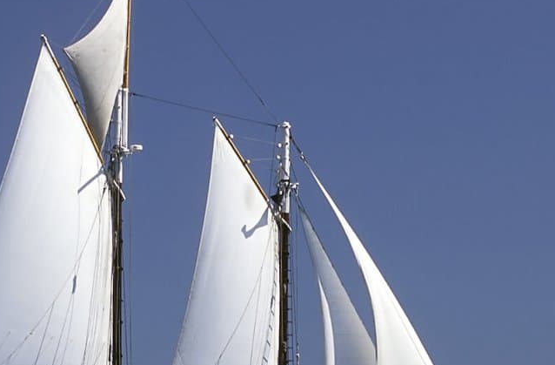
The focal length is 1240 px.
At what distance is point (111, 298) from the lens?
52.5 meters

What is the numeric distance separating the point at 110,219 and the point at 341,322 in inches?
427

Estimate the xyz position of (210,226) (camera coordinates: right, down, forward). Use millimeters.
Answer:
(-2849, 1900, 52965)

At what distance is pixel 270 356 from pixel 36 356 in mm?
10565

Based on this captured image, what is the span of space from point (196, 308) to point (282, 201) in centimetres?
723

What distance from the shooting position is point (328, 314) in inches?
2067

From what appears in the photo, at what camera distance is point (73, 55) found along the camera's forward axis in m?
52.5

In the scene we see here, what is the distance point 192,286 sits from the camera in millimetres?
51651

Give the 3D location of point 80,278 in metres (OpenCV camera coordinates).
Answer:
(-8.19, 3.98, 50.97)

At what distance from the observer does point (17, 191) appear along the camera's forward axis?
4907 cm

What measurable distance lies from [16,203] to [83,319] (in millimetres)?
5704

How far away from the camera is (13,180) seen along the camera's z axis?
49.1 meters

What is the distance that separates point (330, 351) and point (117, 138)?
43.2 ft

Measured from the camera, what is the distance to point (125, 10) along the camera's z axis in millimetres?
55507

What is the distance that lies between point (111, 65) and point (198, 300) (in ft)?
36.1

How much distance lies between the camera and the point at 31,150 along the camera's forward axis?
49798mm

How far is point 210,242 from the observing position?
173 feet

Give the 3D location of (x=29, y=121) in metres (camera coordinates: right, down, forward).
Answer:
(-10.16, -2.51, 50.18)
